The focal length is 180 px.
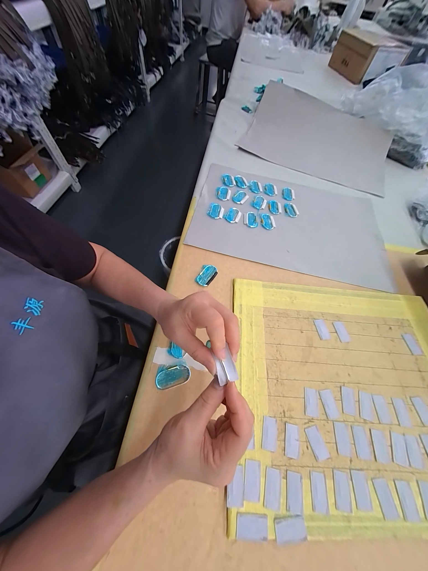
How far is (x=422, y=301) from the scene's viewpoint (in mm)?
436

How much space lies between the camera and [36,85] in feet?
2.994

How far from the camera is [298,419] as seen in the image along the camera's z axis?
1.005 ft

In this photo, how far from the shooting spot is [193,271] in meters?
0.419

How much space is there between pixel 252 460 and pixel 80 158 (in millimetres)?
1986

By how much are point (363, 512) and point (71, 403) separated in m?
0.428

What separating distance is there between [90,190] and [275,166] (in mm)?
1577

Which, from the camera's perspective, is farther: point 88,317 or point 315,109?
point 315,109

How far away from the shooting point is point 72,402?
0.226 meters

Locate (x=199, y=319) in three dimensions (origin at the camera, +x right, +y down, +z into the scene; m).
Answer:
(-0.016, 0.038, 0.205)

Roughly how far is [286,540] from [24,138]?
1922mm

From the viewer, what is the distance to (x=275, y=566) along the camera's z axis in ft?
0.775

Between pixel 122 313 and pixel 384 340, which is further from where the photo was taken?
pixel 122 313

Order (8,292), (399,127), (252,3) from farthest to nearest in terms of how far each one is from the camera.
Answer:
(252,3) > (399,127) > (8,292)

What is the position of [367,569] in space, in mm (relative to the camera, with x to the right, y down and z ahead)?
(204, 377, 243)

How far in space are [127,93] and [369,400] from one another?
2.894 meters

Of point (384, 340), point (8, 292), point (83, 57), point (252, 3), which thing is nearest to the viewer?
point (8, 292)

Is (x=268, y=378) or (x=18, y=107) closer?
(x=268, y=378)

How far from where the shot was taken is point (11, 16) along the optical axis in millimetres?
818

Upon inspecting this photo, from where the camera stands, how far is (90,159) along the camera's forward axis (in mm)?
1469

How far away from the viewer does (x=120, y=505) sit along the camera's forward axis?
0.193 meters

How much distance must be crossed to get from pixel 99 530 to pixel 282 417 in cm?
26.2

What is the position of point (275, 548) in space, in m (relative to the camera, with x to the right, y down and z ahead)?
(0.082, 0.352, 0.246)
